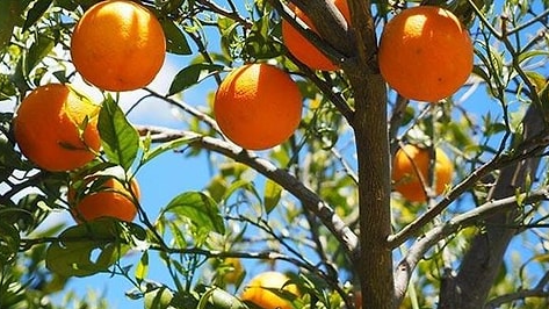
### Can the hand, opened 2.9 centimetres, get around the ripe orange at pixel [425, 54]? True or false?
False

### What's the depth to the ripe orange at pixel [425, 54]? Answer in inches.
~46.7 inches

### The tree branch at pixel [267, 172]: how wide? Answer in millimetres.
~12 millimetres

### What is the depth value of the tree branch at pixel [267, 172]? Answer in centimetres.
~149.8 centimetres

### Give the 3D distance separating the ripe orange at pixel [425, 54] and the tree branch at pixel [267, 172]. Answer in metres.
~0.340 metres

